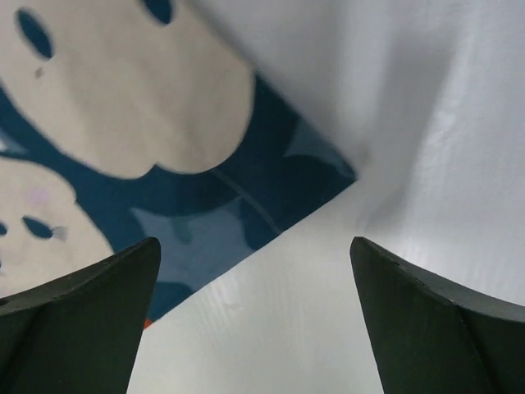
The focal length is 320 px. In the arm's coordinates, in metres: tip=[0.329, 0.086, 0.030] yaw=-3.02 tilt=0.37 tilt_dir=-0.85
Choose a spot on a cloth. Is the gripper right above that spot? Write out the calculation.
Cloth: pixel (246, 189)
Spot straight below the gripper: (261, 224)
Gap right in the image: about -0.008 m
Gap up in the image: about 0.020 m
Image right, in the arm's axes = (cos(yaw), sin(yaw)) = (cos(-3.02), sin(-3.02)) = (-0.993, -0.121)
Image up, in the arm's axes = (-sin(yaw), cos(yaw)) = (0.121, -0.993)
Move = gap right * image right + gap up * image up = -0.008 * (-0.993, -0.121) + 0.020 * (0.121, -0.993) = (0.010, -0.019) m
New position = tip + move = (0.329, 0.086) + (0.010, -0.019) = (0.339, 0.067) m
Length of the move = sqrt(0.010^2 + (-0.019)^2) = 0.021 m
Lined up (within 0.02 m)? 0.021 >= 0.02, so no
